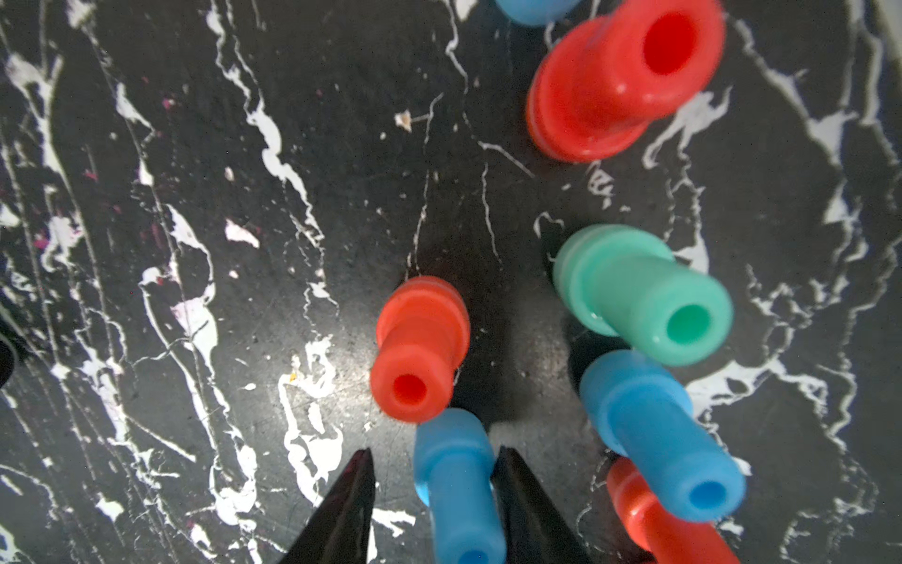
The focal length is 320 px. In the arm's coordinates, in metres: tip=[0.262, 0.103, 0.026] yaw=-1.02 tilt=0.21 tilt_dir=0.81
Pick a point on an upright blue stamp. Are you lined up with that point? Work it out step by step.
Upright blue stamp: pixel (455, 488)
Going straight down, the gripper lands at: (440, 465)
Error right in the image ≈ 0.005 m
Error up in the image ≈ 0.006 m (measured in the arm's xy plane; from this camera angle, the point appears below the landing spot)
Image right, in the arm's axes = (cos(yaw), sin(yaw)) = (cos(-1.02), sin(-1.02)) = (0.523, -0.852)
Image up, in the arm's axes = (-sin(yaw), cos(yaw)) = (0.852, 0.523)
Move = error right × image right + error up × image up = 0.005 × (0.523, -0.852) + 0.006 × (0.852, 0.523) = (0.008, -0.001) m
Target = tip + move = (0.262, 0.103) + (0.008, -0.001) = (0.270, 0.102) m
Distance to move = √(0.008² + (-0.001)²) = 0.008 m
Lined up (within 0.02 m)? 0.008 < 0.02, so yes
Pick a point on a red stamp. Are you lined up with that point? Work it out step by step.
Red stamp: pixel (419, 351)
Going straight down, the gripper lands at: (440, 465)
Error right in the image ≈ -0.004 m
Error up in the image ≈ 0.045 m
Image right, in the arm's axes = (cos(yaw), sin(yaw)) = (cos(-1.02), sin(-1.02)) = (0.523, -0.852)
Image up, in the arm's axes = (-sin(yaw), cos(yaw)) = (0.852, 0.523)
Move = error right × image right + error up × image up = -0.004 × (0.523, -0.852) + 0.045 × (0.852, 0.523) = (0.036, 0.027) m
Target = tip + move = (0.262, 0.103) + (0.036, 0.027) = (0.298, 0.130) m
Distance to move = √(0.036² + 0.027²) = 0.045 m
Lined up (within 0.02 m)? 0.045 ≥ 0.02, so no
